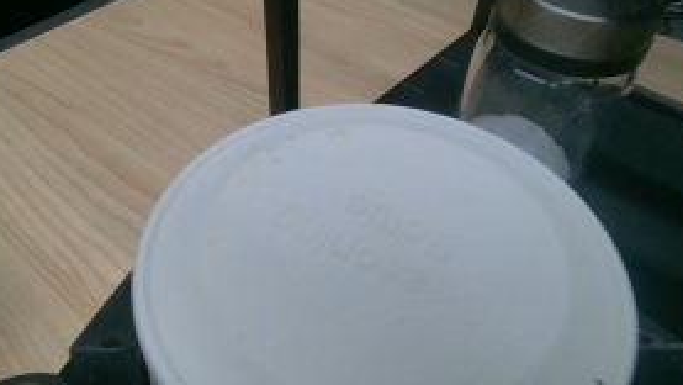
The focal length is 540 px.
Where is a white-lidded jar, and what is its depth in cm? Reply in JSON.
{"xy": [383, 309], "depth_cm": 6.5}
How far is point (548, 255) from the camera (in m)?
0.070
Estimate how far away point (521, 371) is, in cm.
6.0
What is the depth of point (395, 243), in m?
0.071
